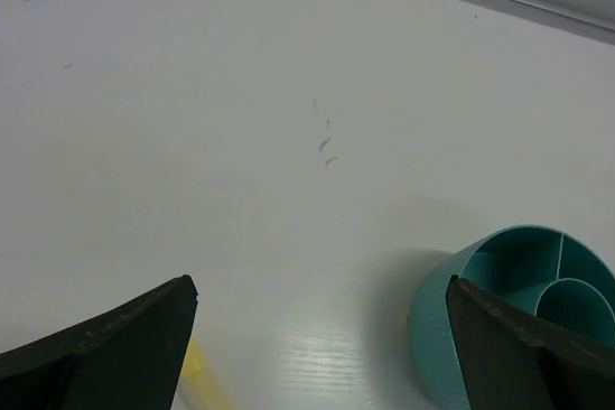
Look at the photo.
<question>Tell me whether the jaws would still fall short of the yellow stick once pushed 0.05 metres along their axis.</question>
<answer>no</answer>
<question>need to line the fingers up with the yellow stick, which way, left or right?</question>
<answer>left</answer>
